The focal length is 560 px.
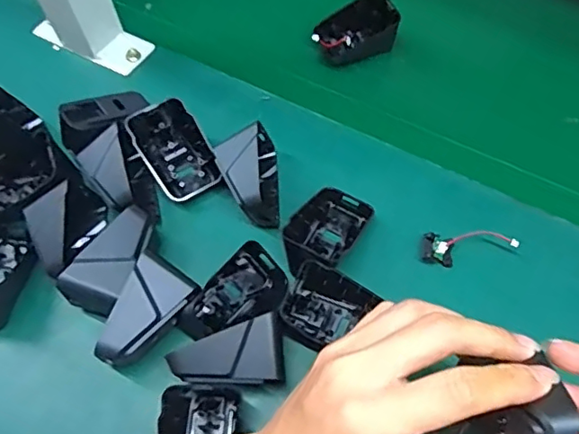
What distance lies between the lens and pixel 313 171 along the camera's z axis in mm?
446

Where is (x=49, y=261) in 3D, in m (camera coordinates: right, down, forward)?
(-0.152, 0.029, 0.379)

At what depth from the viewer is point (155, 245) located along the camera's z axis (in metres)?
0.422

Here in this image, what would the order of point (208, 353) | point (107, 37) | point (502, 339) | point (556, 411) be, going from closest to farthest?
1. point (556, 411)
2. point (502, 339)
3. point (208, 353)
4. point (107, 37)

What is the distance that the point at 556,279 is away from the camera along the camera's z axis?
37.3cm

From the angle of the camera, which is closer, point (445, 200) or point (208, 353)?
point (208, 353)

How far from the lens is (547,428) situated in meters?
0.216

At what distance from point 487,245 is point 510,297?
0.040 m

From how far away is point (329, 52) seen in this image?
1.603 ft

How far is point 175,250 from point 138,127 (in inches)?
3.87

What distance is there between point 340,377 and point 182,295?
15.6 centimetres

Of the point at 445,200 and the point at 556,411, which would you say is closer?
the point at 556,411

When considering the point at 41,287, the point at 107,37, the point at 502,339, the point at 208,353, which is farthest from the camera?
the point at 107,37

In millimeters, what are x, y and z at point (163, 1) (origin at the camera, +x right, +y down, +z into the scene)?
(-124, -215, 576)

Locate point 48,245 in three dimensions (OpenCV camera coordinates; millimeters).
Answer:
(-155, 19, 386)

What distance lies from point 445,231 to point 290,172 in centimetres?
12.9

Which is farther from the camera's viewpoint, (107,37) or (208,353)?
(107,37)

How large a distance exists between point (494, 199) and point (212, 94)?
25.7cm

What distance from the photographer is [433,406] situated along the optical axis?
218 mm

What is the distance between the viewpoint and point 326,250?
394mm

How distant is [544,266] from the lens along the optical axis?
37.8cm

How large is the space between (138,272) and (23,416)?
0.116 m

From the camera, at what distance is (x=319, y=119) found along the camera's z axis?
46.8 centimetres
